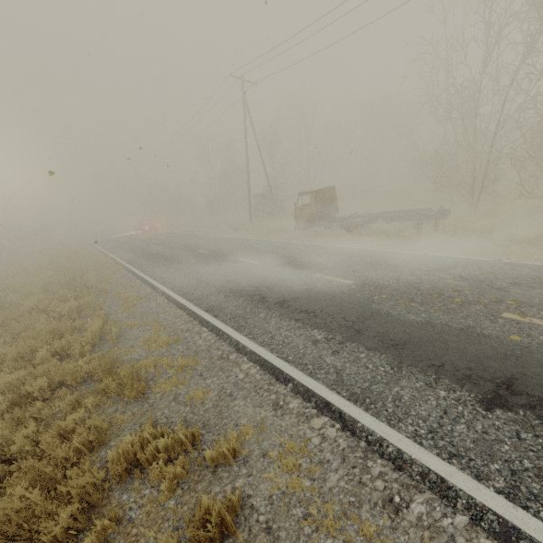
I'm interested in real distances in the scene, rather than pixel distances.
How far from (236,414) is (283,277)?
578cm

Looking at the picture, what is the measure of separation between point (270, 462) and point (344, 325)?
318cm

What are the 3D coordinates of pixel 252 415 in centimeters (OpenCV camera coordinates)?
(-30, 222, 451)

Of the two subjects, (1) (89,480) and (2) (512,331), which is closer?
(1) (89,480)

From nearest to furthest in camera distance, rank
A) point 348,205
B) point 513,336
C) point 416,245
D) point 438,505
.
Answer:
point 438,505 → point 513,336 → point 416,245 → point 348,205

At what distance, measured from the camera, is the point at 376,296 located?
23.6 ft

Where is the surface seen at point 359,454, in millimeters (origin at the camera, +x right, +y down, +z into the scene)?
(1068, 2226, 3559)

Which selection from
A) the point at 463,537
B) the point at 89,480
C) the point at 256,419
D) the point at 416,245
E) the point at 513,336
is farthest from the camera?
the point at 416,245

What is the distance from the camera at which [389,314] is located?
245 inches

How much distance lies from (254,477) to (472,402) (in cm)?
292

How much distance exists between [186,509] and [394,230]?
13.3m

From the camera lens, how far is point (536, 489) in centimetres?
275

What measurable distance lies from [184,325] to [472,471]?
6780mm

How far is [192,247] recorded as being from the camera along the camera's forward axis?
1885 cm

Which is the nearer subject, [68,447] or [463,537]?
[463,537]

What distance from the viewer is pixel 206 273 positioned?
1218cm

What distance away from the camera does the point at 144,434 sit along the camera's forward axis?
414 cm

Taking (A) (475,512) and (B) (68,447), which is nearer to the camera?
(A) (475,512)

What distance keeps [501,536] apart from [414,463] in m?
0.84

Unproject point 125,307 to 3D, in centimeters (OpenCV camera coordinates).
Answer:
(-509, 126, 1029)

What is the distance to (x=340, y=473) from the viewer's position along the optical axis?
3.40 meters
